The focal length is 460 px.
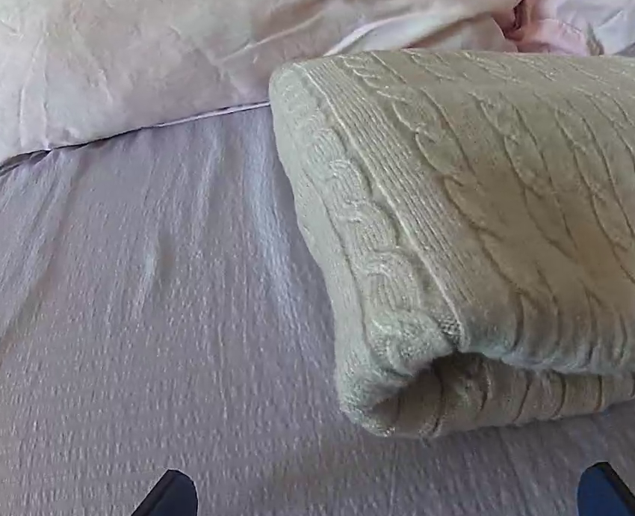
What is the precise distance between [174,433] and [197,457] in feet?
0.038

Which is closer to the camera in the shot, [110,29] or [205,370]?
[205,370]

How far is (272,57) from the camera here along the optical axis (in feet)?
0.885

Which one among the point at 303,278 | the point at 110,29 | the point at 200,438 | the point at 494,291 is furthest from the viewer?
the point at 110,29

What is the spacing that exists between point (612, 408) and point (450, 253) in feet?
0.281

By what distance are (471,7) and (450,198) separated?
0.746 feet

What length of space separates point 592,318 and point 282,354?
0.312ft

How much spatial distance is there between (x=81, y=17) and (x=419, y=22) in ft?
0.678

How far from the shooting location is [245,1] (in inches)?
9.55

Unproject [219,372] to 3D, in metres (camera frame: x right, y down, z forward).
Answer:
(-0.033, 0.036, 0.145)

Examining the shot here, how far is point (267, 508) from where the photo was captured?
11.1 centimetres

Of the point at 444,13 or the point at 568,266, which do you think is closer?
the point at 568,266

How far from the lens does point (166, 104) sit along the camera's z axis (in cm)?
27.6

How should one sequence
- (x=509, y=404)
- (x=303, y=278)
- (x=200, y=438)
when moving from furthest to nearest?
(x=303, y=278)
(x=200, y=438)
(x=509, y=404)

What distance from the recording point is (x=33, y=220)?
9.16 inches

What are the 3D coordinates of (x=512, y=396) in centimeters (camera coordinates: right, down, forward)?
(4.9, 3.4, 10.4)

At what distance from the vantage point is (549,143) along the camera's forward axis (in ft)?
0.422

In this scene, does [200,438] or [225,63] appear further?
[225,63]

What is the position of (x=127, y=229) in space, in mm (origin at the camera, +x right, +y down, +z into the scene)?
(-92, -17, 210)

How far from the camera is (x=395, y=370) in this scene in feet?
0.284

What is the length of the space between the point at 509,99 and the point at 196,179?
15.6cm

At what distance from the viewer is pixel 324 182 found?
125 millimetres

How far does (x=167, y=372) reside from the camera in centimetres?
14.7
